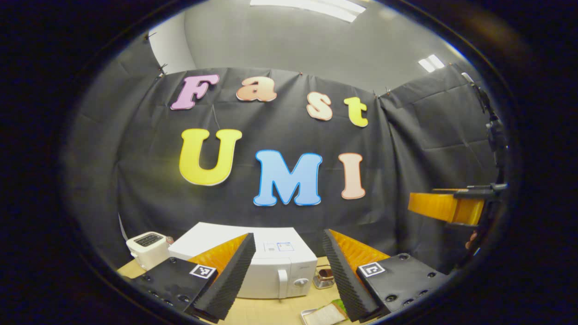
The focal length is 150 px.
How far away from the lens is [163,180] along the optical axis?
576 mm

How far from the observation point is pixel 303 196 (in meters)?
0.75

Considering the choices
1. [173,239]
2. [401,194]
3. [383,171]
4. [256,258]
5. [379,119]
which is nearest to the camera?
[256,258]

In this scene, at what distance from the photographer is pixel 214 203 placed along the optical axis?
2.109ft

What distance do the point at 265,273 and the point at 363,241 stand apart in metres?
0.72

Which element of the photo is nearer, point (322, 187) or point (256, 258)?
point (256, 258)

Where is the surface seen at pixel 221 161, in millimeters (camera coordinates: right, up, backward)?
(-336, 5, -682)

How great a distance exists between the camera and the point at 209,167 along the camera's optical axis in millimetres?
670

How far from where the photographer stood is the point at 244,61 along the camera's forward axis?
166.7 centimetres

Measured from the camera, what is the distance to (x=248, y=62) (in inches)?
65.96

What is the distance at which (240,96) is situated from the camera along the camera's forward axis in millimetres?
806

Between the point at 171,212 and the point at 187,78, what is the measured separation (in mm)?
1042

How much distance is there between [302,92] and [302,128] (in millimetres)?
333

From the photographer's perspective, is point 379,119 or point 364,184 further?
point 379,119

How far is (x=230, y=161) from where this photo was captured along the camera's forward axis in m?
0.69

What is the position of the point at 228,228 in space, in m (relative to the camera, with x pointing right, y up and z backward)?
(-0.244, -0.302, -0.504)

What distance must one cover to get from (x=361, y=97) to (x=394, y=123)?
38.4 cm

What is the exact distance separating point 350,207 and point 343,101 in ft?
2.81

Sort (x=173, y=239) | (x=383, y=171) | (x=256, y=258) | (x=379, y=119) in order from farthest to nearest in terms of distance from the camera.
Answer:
(x=379, y=119) > (x=383, y=171) > (x=173, y=239) > (x=256, y=258)

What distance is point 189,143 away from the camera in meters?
0.66

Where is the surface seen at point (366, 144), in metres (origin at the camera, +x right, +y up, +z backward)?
(0.533, 0.142, -0.917)

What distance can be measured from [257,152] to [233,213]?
37.5cm
